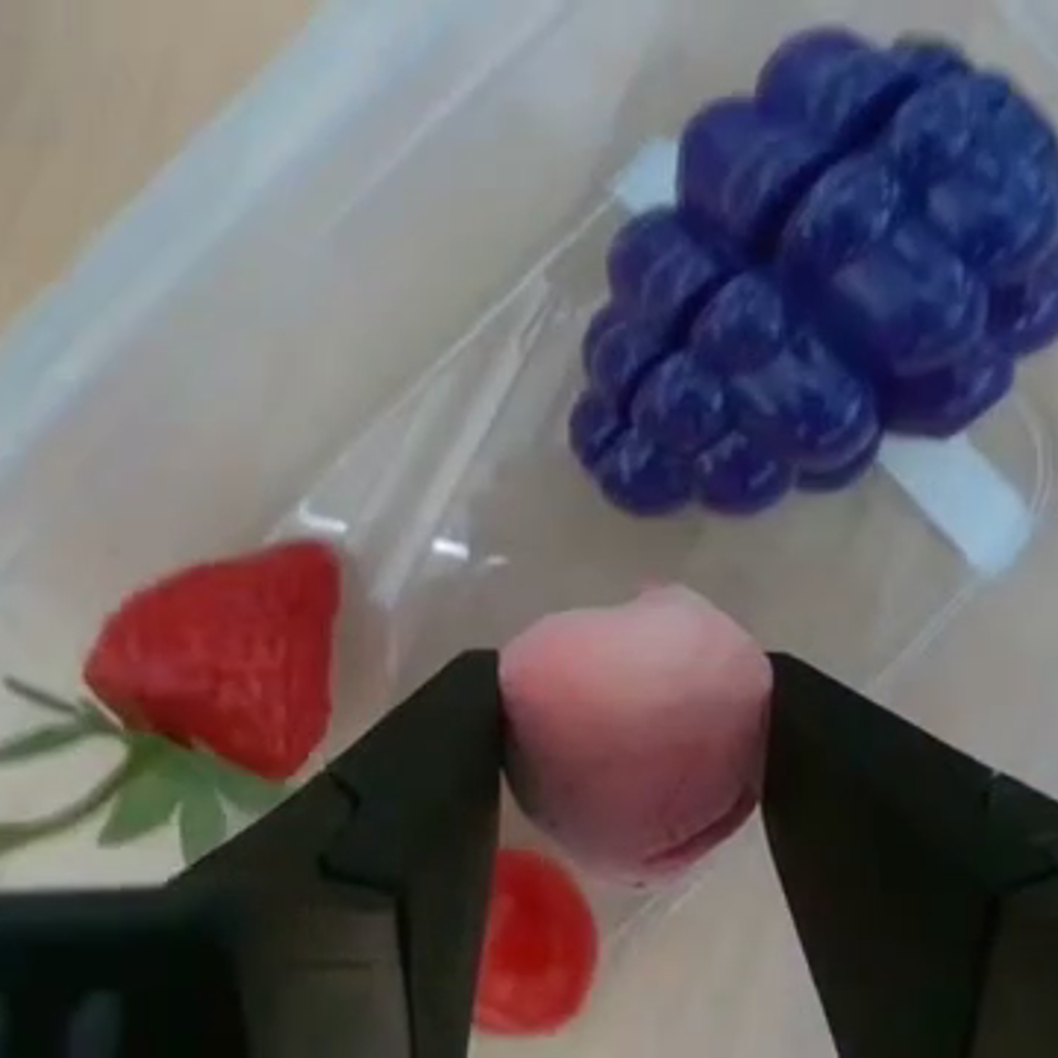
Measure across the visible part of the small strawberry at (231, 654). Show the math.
True span ≈ 2.8 cm
Opposite edges: (96, 645), (331, 662)
Apparent span = √((331 − 96)² + (662 − 645)²) = 236 px
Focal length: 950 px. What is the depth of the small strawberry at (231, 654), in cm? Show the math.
Depth = focal length × true span ÷ apparent span = 950 × 2.8 ÷ 236 = 11.3 cm
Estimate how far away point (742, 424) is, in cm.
10.7
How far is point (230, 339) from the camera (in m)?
0.143
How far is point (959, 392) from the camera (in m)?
0.104
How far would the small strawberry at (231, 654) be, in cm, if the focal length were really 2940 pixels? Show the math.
Depth = focal length × true span ÷ apparent span = 2940 × 2.8 ÷ 236 = 34.9 cm
